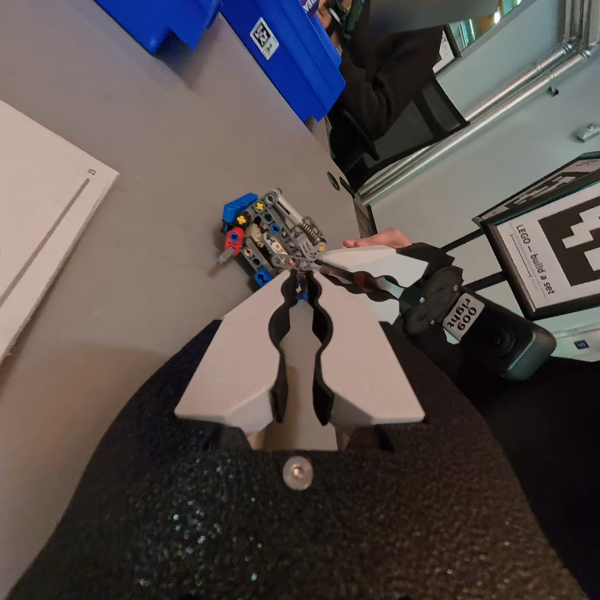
Camera-to-pixel 571,498 range? Reply in plain English.
Roughly 19.9 cm.
Distance, pixel 16,217 to pixel 165,163? Reply in plain English.
9.0 cm
From pixel 364,308, how far is pixel 519,517? Reply in plain English.
I get 7.0 cm.
Figure out whether pixel 519,517 or pixel 357,181 is nearer the camera. Reply in plain English.
Pixel 519,517, I think.
Taking depth into account, what's the distance between pixel 357,181 and pixel 571,498? Reply in plain English.
It comes to 115.5 cm.
